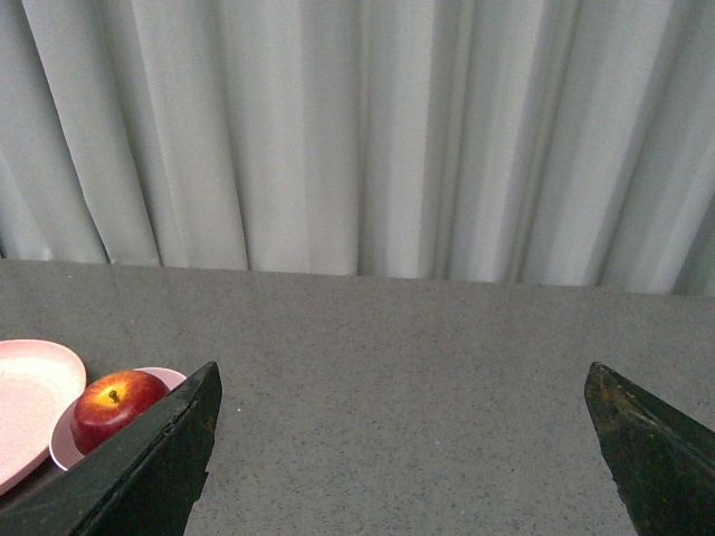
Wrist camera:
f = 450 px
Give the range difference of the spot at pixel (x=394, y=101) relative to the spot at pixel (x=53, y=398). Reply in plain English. Around 10.0cm deeper.
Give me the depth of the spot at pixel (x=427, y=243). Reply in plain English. Its depth is about 69.0cm.
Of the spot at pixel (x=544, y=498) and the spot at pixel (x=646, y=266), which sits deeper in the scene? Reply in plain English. The spot at pixel (x=646, y=266) is more distant.
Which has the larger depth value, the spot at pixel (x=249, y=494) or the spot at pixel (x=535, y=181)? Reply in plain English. The spot at pixel (x=535, y=181), by depth.
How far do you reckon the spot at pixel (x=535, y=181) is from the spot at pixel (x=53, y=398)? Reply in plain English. Best guess: 68.6cm.
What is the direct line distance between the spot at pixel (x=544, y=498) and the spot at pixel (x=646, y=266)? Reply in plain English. ~46.6cm
